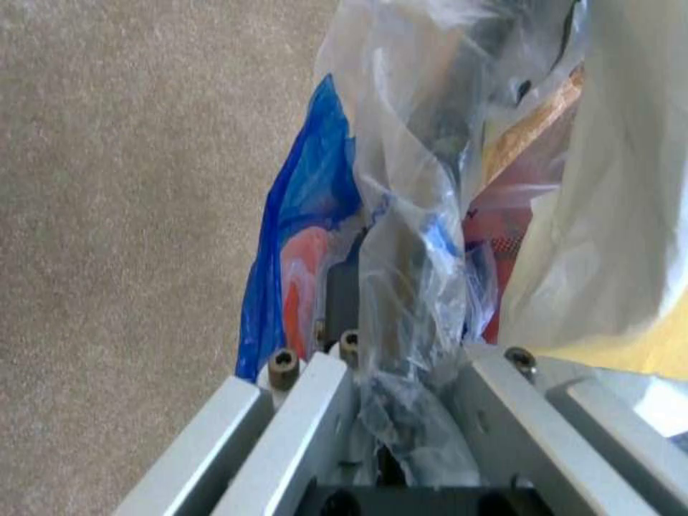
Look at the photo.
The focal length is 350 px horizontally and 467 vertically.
Query: What's the distance between point (204, 69) and point (508, 403)? Give it in centimetres. Leave out the unit.
Result: 51.9
Query: What is the distance between the camera and point (18, 400)? Give it in centimetres. Leave out the unit.
Result: 32.1
Query: Under 12 cm from the camera, point (508, 403)? True or false?
Result: True
Query: Point (497, 425) further away than point (233, 150)? True or false?
Result: False
Query: What's the depth of point (204, 69) in this frame? Give it in centimetres. Leave out the unit.
Result: 48.6
